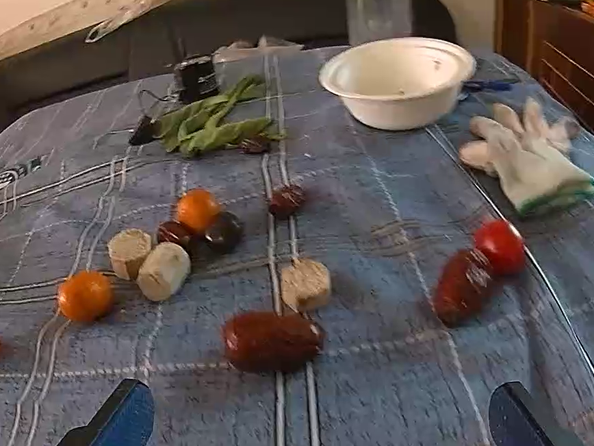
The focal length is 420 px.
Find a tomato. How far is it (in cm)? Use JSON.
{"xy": [499, 240], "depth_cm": 21.9}
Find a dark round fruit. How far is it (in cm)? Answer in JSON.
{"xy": [222, 237], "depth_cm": 26.5}
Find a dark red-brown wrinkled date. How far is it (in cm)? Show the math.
Position in the image: (260, 342)
Edge pixels: (223, 341), (322, 341)
Span in pixels = 322 - 223 = 99 px
Physical span: about 4.6 cm
Distance = focal length * physical span / span in pixels = 420 * 4.6 / 99 = 19.5 cm
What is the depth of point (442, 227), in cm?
26.3
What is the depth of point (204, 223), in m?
0.270
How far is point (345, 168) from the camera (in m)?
0.323
